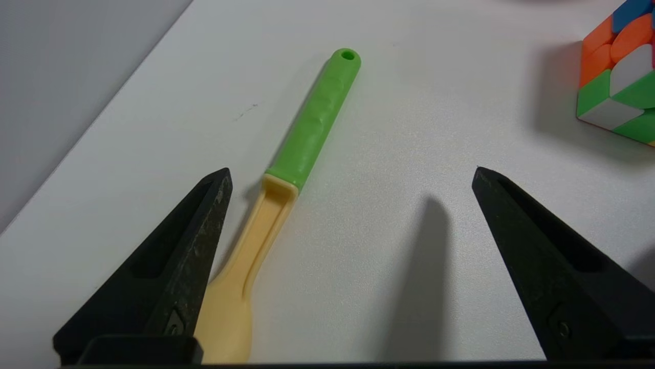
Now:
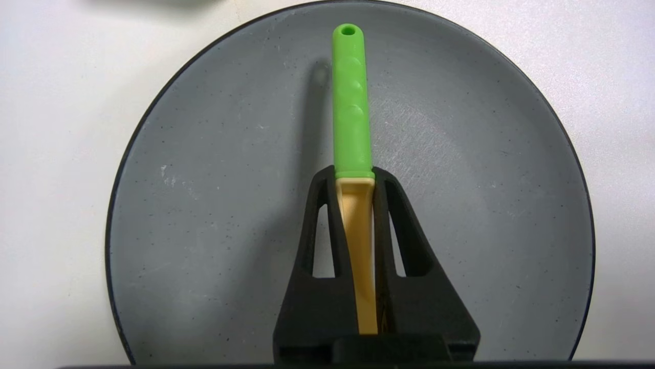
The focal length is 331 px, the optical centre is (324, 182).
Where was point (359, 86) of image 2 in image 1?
moved
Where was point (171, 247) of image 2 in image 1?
out of view
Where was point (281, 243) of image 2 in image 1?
out of view
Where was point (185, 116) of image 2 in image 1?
out of view
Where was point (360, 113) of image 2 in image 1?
moved
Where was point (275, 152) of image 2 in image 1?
out of view
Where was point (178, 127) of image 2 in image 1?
out of view
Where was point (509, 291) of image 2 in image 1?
out of view
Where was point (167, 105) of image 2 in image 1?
out of view
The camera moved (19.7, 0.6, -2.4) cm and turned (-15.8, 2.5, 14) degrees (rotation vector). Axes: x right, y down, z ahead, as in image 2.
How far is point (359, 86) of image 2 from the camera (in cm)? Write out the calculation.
In image 1: it moved, so can't triangulate
Depth ≈ 12.6 cm
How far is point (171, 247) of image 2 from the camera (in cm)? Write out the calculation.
In image 1: out of view, so can't triangulate
Depth ≈ 15.7 cm
